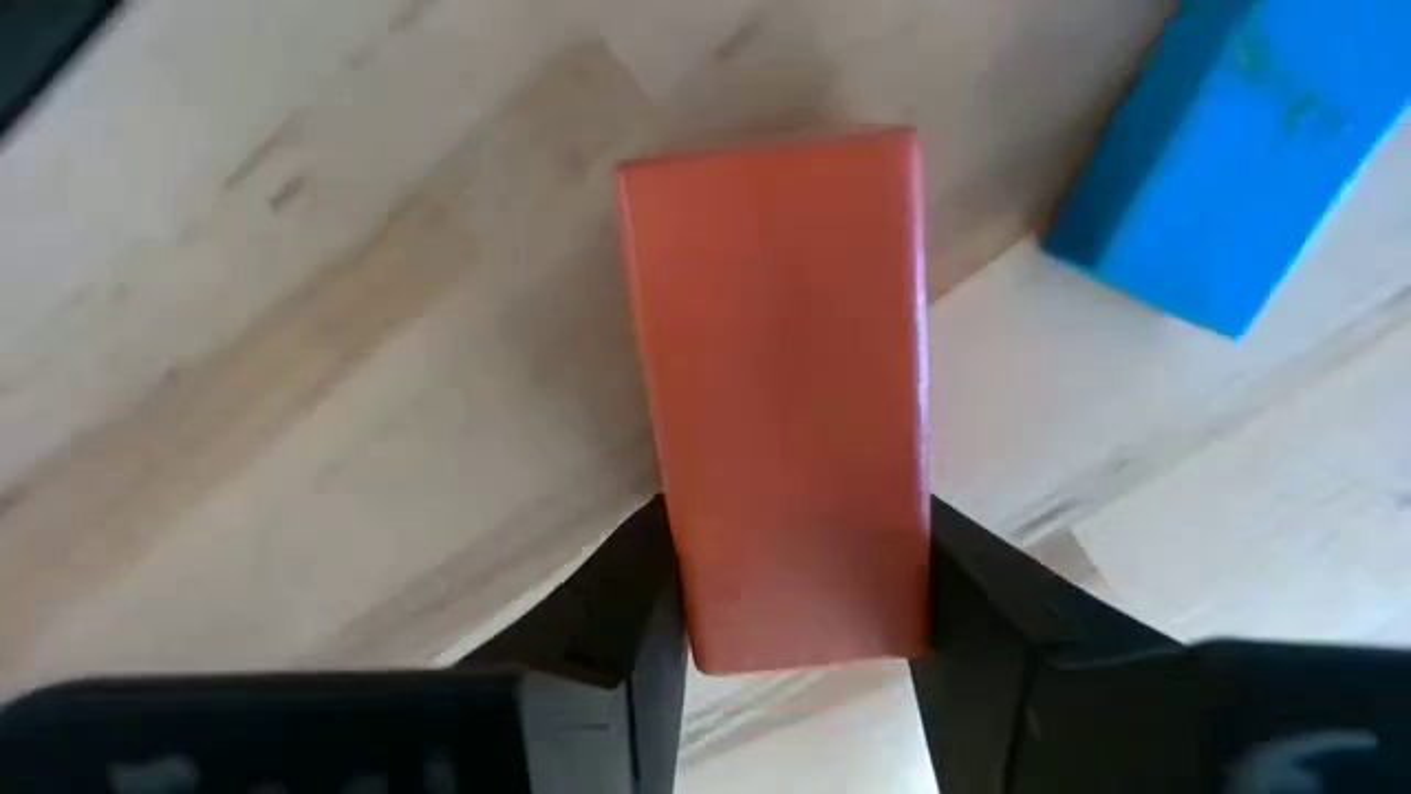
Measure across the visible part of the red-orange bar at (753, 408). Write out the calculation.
True size ~ 3.1 cm
Edge pixels: (651, 418), (929, 391)
Apparent size = sqrt((929 - 651)**2 + (418 - 391)**2) = 279 px
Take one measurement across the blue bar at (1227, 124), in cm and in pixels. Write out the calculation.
True size ~ 2.6 cm
Edge pixels: (1142, 73), (1338, 192)
Apparent size = sqrt((1338 - 1142)**2 + (192 - 73)**2) = 229 px
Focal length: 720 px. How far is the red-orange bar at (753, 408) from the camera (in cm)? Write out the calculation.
Distance = focal length * true size / apparent size = 720 * 3.1 / 279 = 8.0 cm
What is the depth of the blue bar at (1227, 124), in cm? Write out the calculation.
Distance = focal length * true size / apparent size = 720 * 2.6 / 229 = 8.2 cm
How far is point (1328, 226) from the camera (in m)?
0.095
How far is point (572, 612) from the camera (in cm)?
6.9
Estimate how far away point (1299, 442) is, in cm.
10.5
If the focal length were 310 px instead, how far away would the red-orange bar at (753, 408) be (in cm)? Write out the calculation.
Distance = focal length * true size / apparent size = 310 * 3.1 / 279 = 3.4 cm
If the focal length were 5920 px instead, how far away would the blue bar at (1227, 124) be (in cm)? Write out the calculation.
Distance = focal length * true size / apparent size = 5920 * 2.6 / 229 = 67.2 cm
